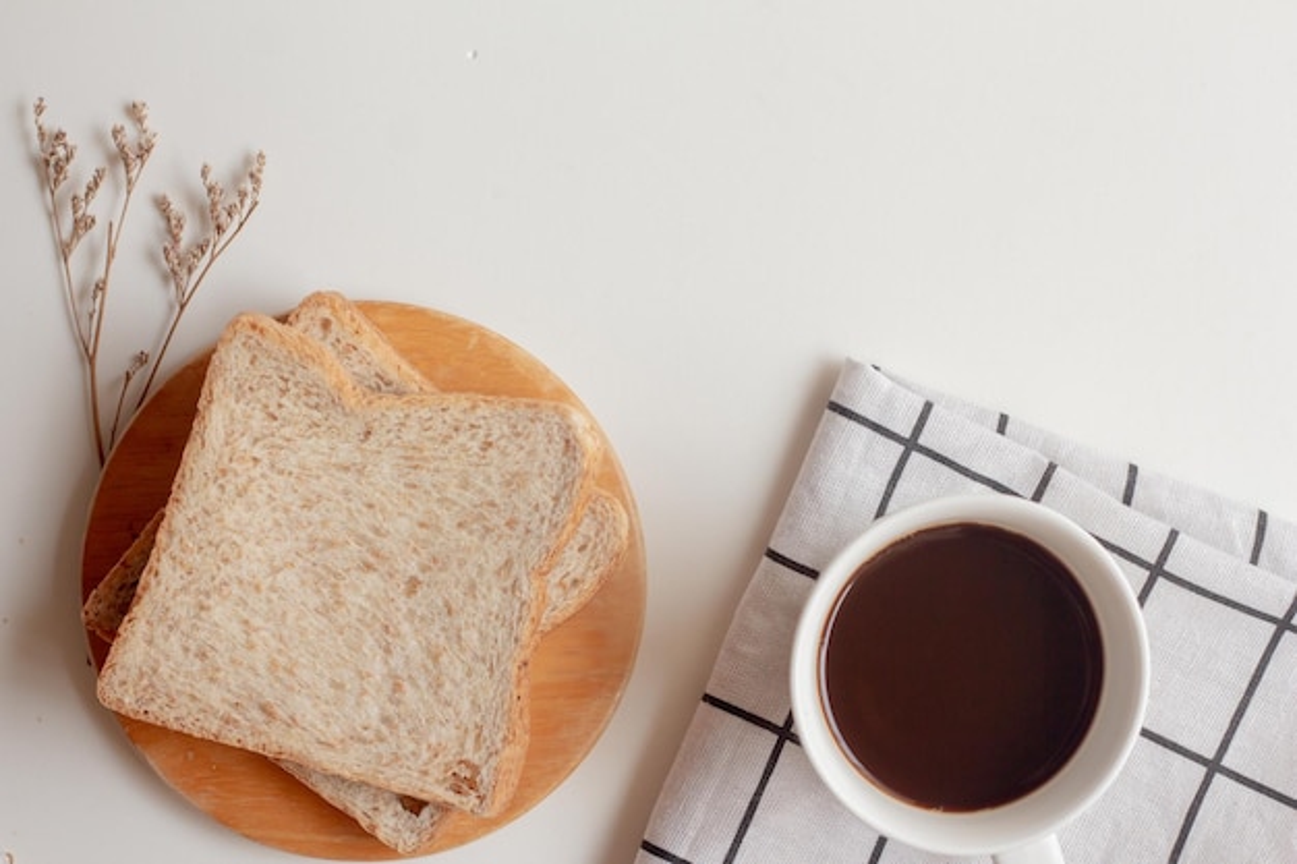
Longest side of the dried flower sprig at pixel (175, 249) — how long? 0.106 metres
To grasp the black coffee, what opening width is needed? 0.075 metres
Exceeds 0.07 metres in width: the stack of bread slice at pixel (357, 570)? True or false? True
